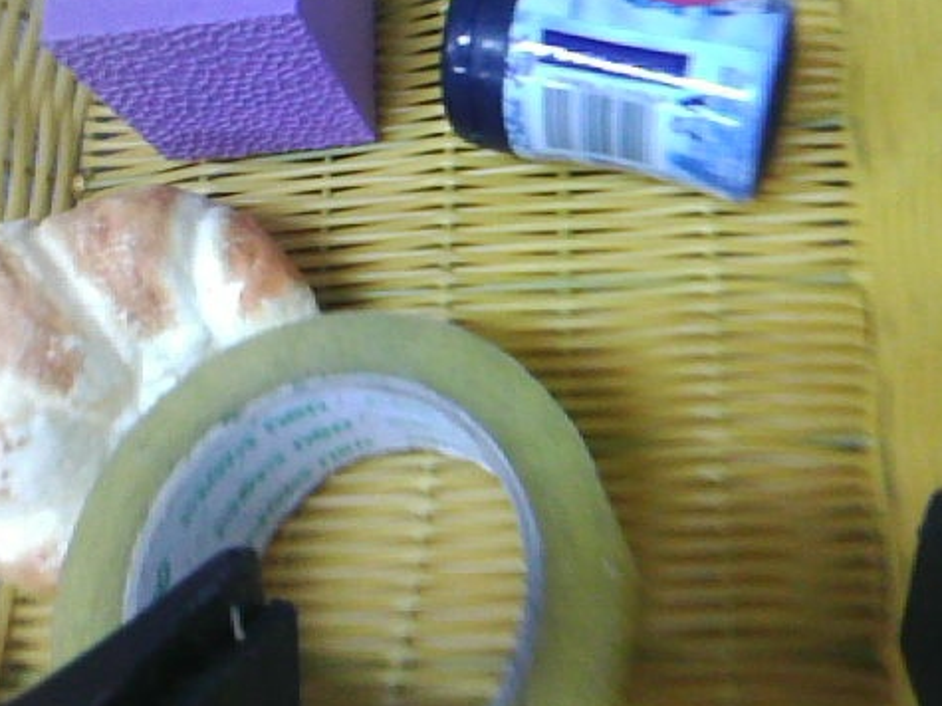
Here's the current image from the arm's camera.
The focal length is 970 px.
Vertical misalignment, gripper frame, to the small dark bottle @ 619,70: how much and which way? Roughly is fine. Use a full sentence.

To line the gripper up with the small dark bottle @ 619,70 in its own frame, it must move 5 cm up.

Relative to the hand, does the purple block @ 213,20 fall on the left or right? Use a full sentence.

Horizontally, the purple block @ 213,20 is offset from the gripper to the left.

Teleop check — nudging the hand 6.2 cm forward, would it still be short of the tape @ 344,568? True or false?

True

After a 20 cm push forward along its pointing axis, is the end effector still shy of the striped bread roll @ 84,348? True or false?

False

Figure out if the end effector must move up or down in its own image frame to point at the purple block @ 213,20. Use a full sentence.

In the camera picture, the vertical way to aim at the purple block @ 213,20 is up.

